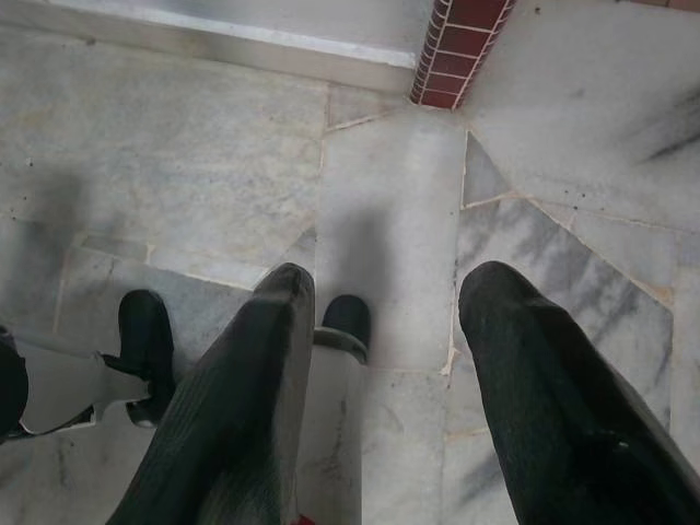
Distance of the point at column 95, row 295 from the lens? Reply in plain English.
The camera is 67 cm from the point at column 95, row 295.

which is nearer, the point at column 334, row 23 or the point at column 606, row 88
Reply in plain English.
The point at column 334, row 23, it seems.

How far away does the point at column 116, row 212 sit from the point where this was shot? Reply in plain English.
Maybe 68 cm.

